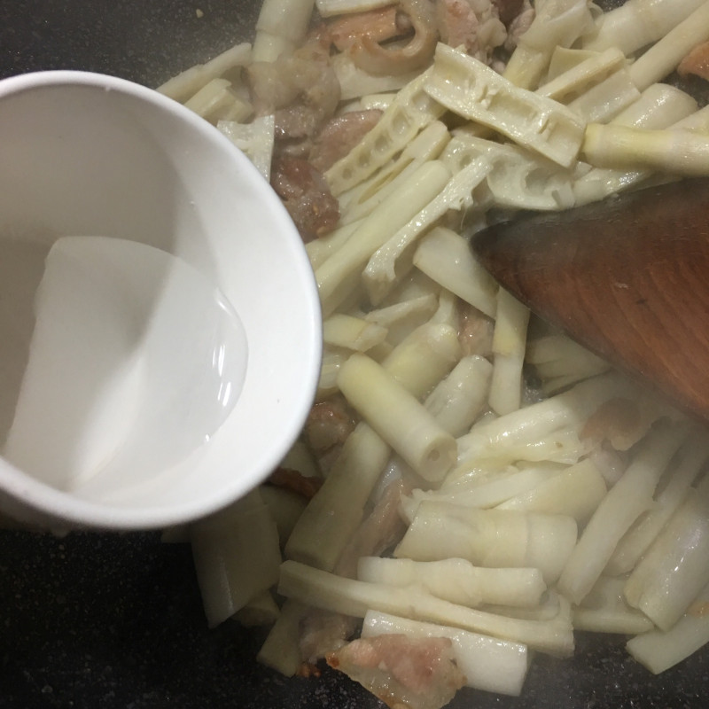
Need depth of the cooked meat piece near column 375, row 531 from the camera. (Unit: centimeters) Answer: ~21.7 cm
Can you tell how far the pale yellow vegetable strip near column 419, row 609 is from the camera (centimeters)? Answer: ~20.8 cm
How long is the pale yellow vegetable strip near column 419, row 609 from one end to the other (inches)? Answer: ~2.3 in
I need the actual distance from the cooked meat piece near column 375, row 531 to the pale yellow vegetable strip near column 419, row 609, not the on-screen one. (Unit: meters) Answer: ~0.018 m
